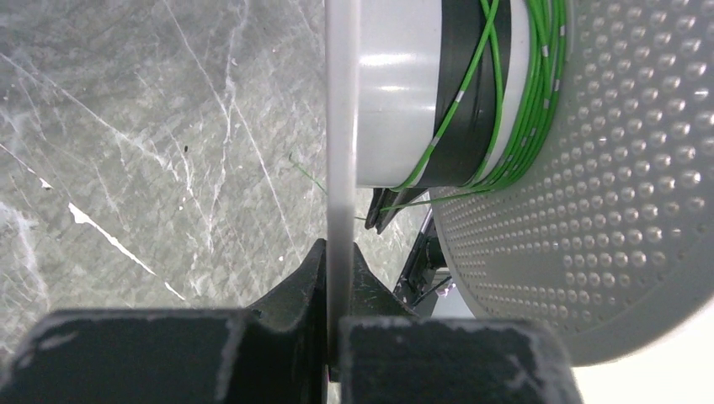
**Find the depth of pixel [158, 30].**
40.8 centimeters

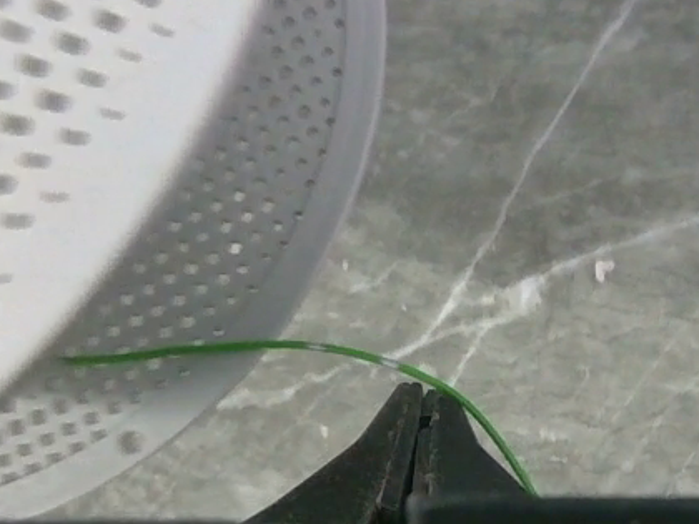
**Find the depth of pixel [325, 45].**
13.5 centimeters

